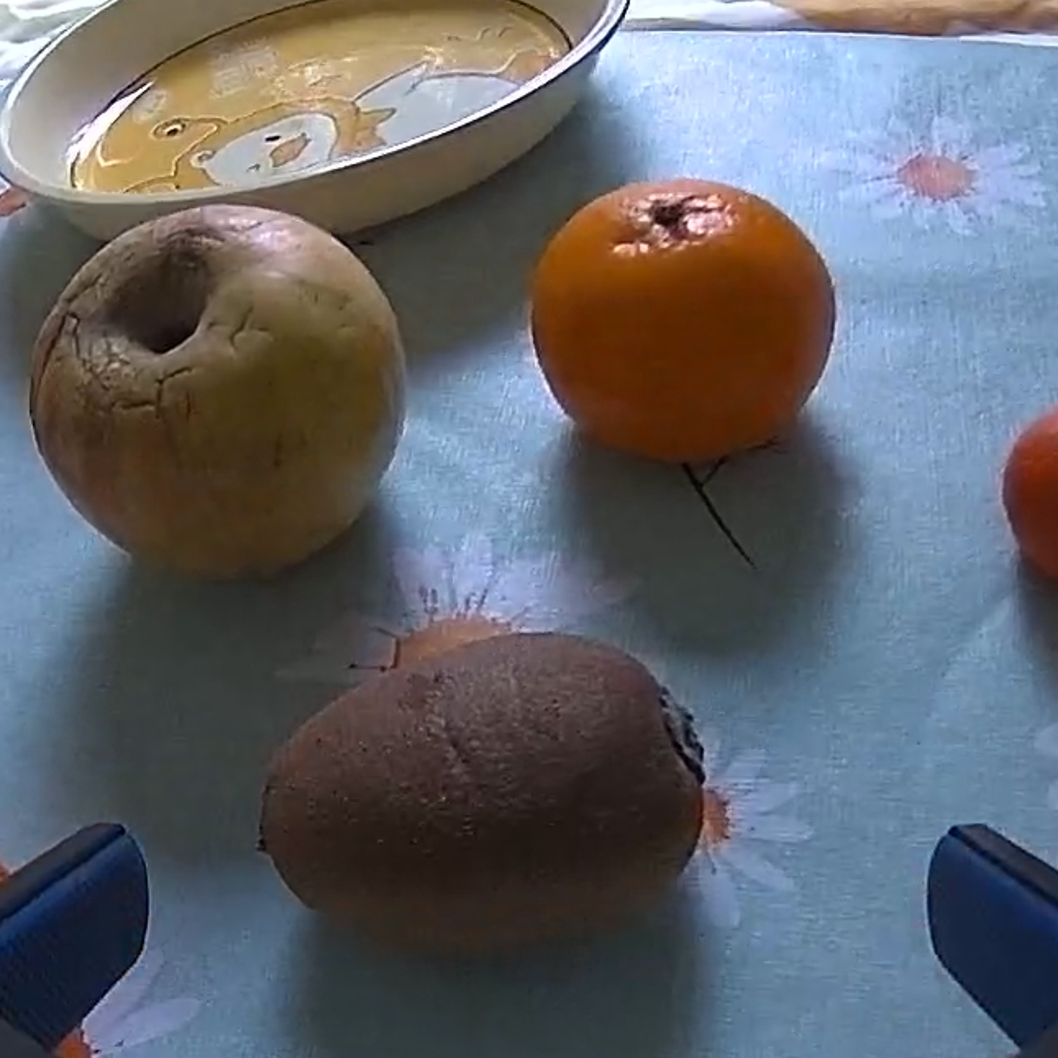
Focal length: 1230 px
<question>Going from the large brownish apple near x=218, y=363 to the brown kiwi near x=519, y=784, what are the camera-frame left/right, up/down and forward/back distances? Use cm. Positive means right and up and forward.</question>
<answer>[+5.1, -6.4, -3.4]</answer>
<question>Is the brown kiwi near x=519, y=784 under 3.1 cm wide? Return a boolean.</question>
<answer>False</answer>
